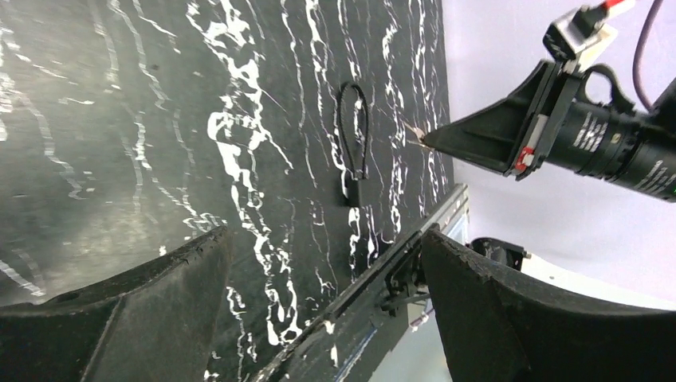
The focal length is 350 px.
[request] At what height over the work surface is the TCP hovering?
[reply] The drop is 125 millimeters.
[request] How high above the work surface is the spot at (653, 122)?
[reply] It's 258 millimeters up.
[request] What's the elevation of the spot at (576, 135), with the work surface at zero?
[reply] It's 210 millimeters up.
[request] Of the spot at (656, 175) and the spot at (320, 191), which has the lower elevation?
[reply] The spot at (320, 191) is lower.
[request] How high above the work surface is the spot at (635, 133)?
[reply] It's 248 millimeters up.
